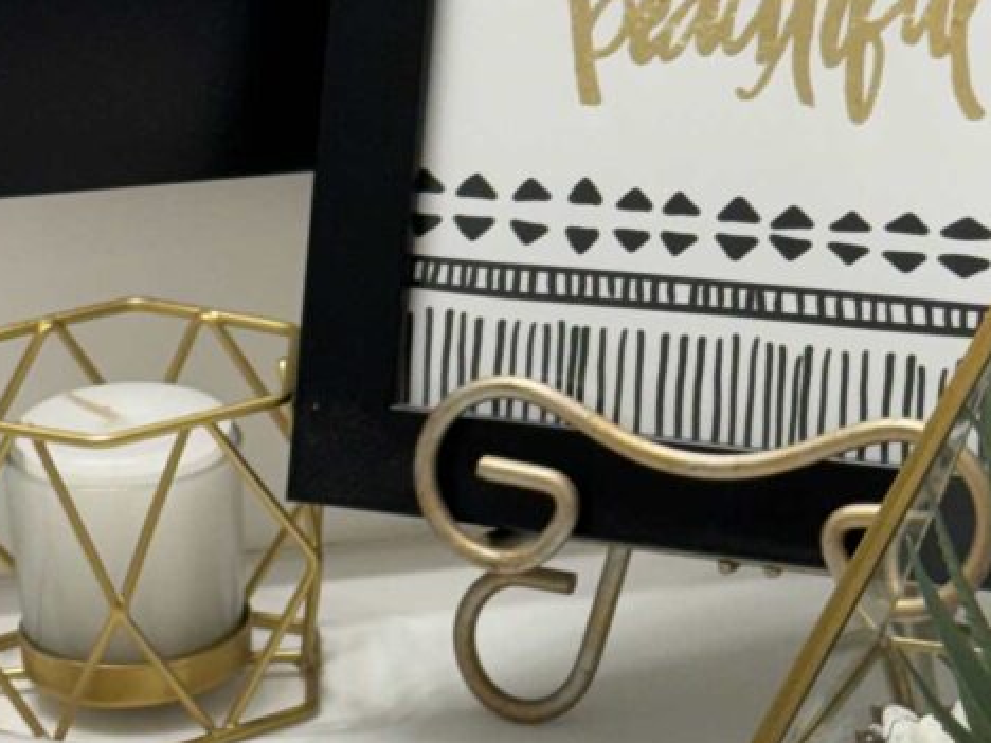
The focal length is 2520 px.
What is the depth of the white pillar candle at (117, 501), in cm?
62.3
